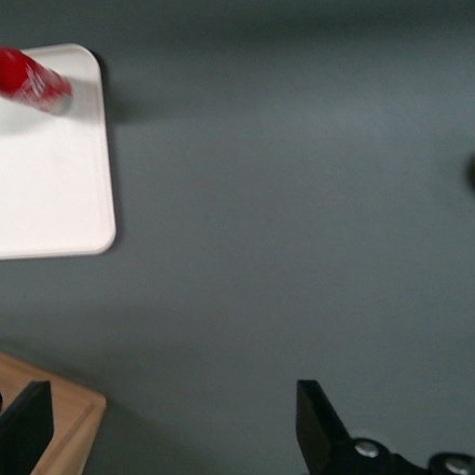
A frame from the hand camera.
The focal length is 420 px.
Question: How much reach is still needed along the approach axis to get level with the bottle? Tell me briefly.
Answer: Estimated 281 mm.

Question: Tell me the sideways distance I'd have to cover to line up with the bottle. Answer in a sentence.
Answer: I'd say 178 mm to the left.

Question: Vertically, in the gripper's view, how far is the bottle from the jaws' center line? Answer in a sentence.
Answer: I'd say 194 mm up.

